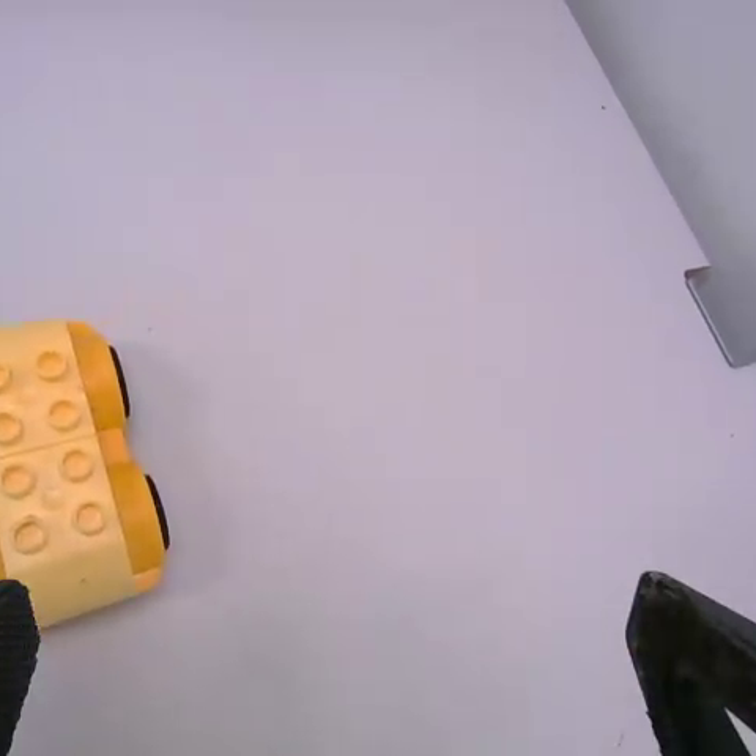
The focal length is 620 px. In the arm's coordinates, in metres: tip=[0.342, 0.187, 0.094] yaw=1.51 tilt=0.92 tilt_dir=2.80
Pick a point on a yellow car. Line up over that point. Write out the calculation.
Yellow car: pixel (21, 405)
Where the gripper would land: (198, 639)
Error right in the image ≈ -0.063 m
Error up in the image ≈ 0.061 m
Image right, in the arm's axes = (cos(yaw), sin(yaw)) = (cos(1.51), sin(1.51)) = (0.061, 0.998)
Image up, in the arm's axes = (-sin(yaw), cos(yaw)) = (-0.998, 0.061)
Move = error right · image right + error up · image up = -0.063 · (0.061, 0.998) + 0.061 · (-0.998, 0.061) = (-0.065, -0.059) m
New position = tip + move = (0.342, 0.187) + (-0.065, -0.059) = (0.277, 0.128) m
Length of the move = √((-0.065)² + (-0.059)²) = 0.088 m
Lined up before moving (within 0.02 m)? 0.088 ≥ 0.02, so no
